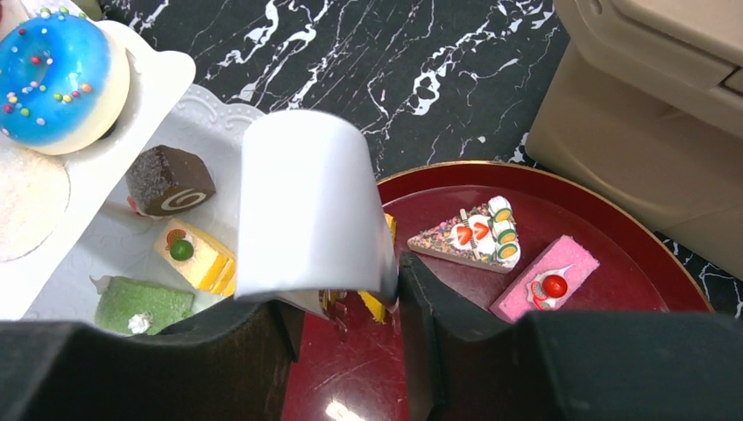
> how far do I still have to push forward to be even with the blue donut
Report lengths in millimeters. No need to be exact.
84
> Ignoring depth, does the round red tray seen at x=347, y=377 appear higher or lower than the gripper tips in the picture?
lower
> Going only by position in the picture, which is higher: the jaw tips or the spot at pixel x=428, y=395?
the jaw tips
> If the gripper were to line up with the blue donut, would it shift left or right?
left
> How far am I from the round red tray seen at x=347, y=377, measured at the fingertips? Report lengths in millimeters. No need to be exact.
153
